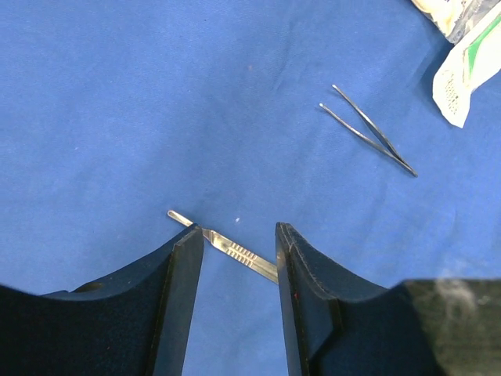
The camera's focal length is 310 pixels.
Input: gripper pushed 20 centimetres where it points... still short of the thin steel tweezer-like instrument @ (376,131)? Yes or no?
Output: No
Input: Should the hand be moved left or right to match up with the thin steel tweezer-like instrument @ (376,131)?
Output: Right.
